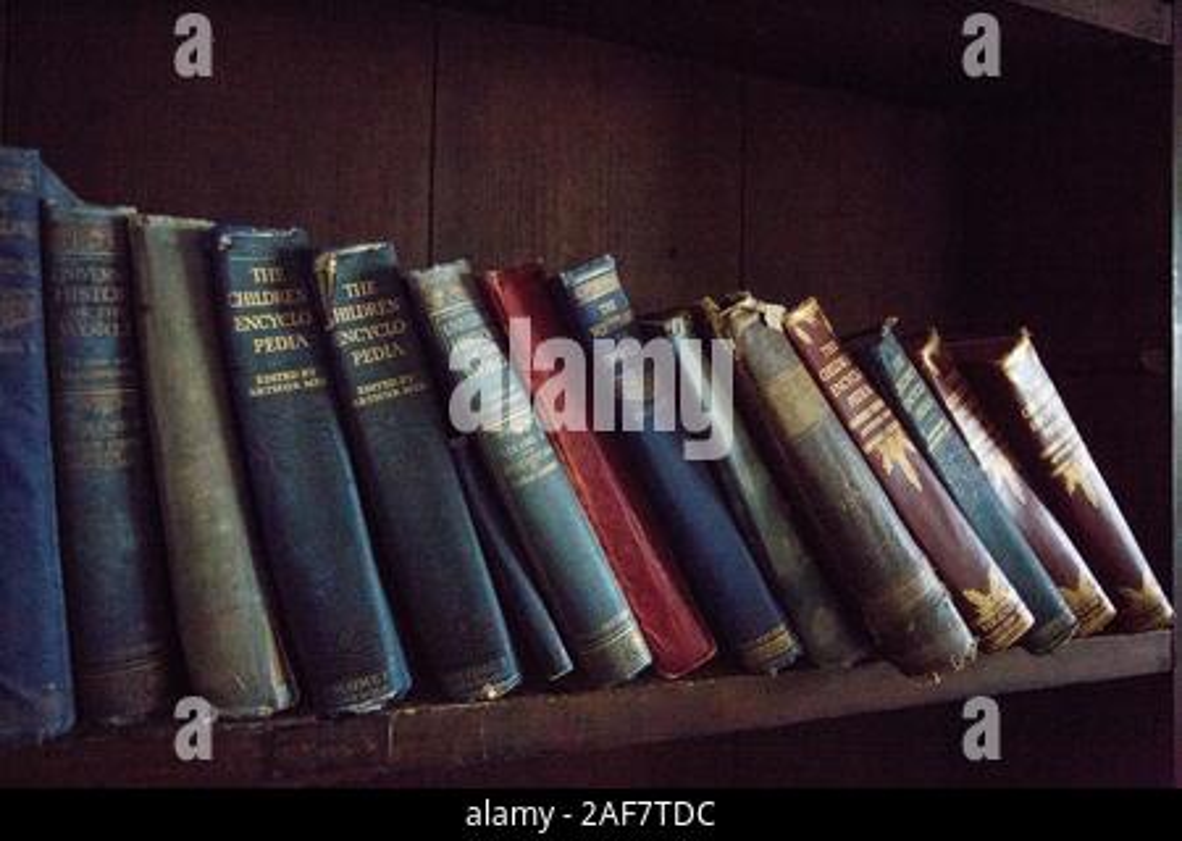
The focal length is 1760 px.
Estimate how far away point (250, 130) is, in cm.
118.5
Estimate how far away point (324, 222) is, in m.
1.215
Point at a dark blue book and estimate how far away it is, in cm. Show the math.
Pixel: (106, 471)
Edges: (80, 208), (127, 718)
Size in the image = sqrt((127 - 80)**2 + (718 - 208)**2) = 512 px
Real size ~ 24.5 cm
Depth = focal length * real size / size in the image = 1760 * 24.5 / 512 = 84.2 cm
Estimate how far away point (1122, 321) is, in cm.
128.4
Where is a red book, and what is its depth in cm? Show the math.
Pixel: (605, 490)
Edges: (500, 269), (694, 668)
Size in the image = sqrt((694 - 500)**2 + (668 - 269)**2) = 444 px
Real size ~ 24.0 cm
Depth = focal length * real size / size in the image = 1760 * 24.0 / 444 = 95.1 cm
